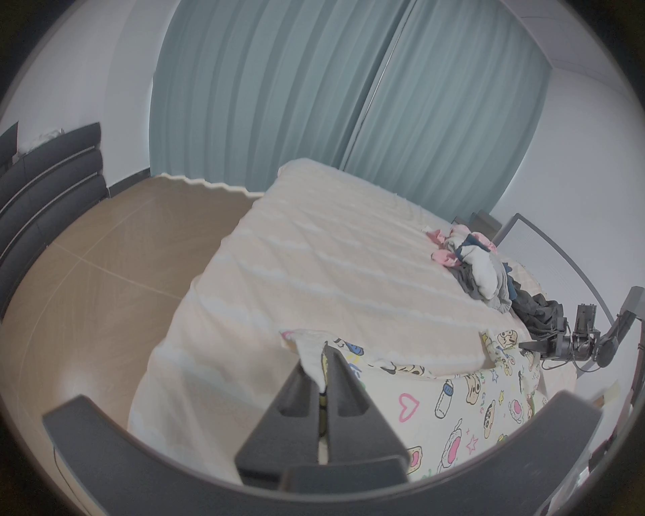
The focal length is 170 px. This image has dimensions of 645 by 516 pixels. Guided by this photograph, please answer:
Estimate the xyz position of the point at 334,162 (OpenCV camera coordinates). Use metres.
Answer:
(0.094, -0.716, 1.201)

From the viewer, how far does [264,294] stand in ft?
0.67

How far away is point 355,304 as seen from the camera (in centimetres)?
23.9

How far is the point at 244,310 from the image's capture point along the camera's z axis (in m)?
0.18

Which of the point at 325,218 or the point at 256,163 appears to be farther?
the point at 256,163

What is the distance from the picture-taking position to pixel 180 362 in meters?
0.12

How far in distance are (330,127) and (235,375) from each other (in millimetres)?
1372

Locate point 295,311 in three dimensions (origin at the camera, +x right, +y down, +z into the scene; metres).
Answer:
(-0.031, 0.062, 0.200)

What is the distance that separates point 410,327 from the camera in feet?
0.77

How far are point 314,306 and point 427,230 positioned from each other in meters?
0.64

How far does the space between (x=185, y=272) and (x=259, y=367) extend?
71.7 cm

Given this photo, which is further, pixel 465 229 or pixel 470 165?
pixel 470 165

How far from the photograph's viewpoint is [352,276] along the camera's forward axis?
28.3cm

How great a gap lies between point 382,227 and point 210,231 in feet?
2.88

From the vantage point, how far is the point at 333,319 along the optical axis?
208 mm

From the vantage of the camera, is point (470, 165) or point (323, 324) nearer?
point (323, 324)

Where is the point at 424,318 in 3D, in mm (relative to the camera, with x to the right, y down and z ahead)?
(171, 101, 258)

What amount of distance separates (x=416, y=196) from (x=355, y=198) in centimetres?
106.6

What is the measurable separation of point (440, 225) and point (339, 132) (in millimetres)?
911

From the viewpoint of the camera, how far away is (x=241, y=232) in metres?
0.29

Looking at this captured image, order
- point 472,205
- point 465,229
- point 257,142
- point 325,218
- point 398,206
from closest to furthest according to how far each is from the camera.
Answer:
1. point 325,218
2. point 465,229
3. point 398,206
4. point 257,142
5. point 472,205

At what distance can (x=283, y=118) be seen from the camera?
1.00 meters

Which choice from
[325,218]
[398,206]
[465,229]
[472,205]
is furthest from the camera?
[472,205]
